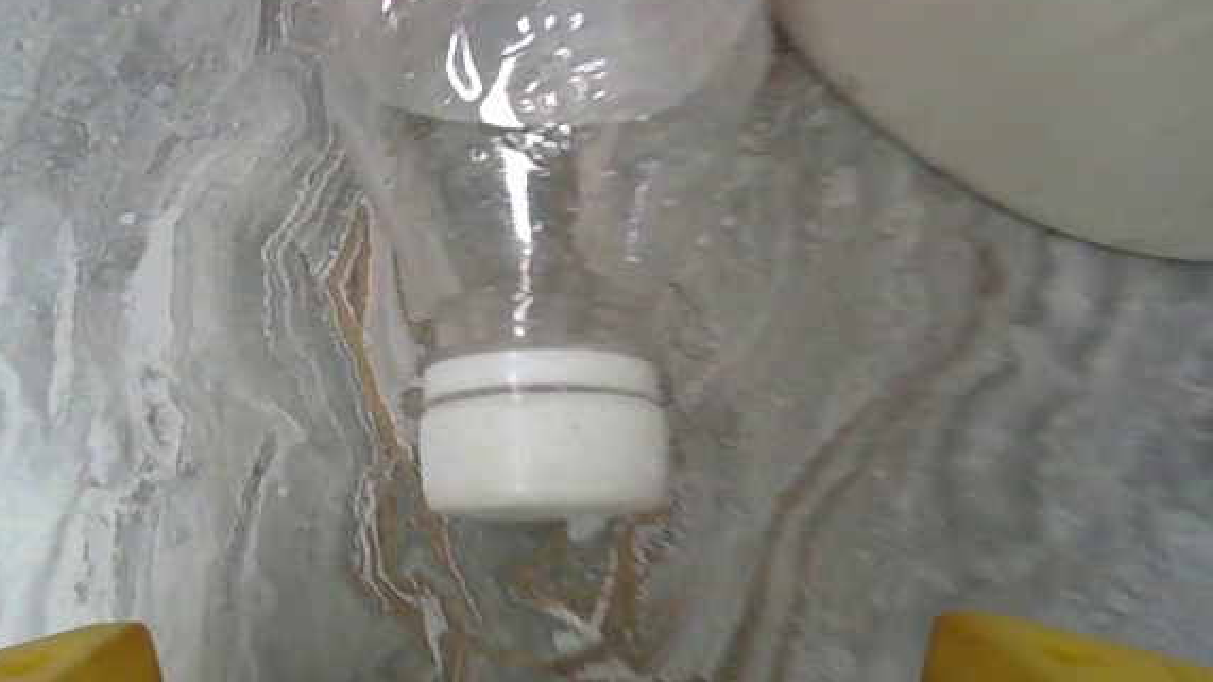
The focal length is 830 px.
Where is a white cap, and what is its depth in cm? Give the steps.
Pixel: (536, 434)
Edges: (544, 349), (544, 517)
Apparent size = 517 - 349 = 168 px
True size: about 2.1 cm
Depth = focal length * true size / apparent size = 830 * 2.1 / 168 = 10.4 cm
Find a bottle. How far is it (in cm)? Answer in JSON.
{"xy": [544, 5], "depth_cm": 10.4}
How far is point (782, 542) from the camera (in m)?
0.144
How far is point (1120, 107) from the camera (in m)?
0.134
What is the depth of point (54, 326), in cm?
13.3
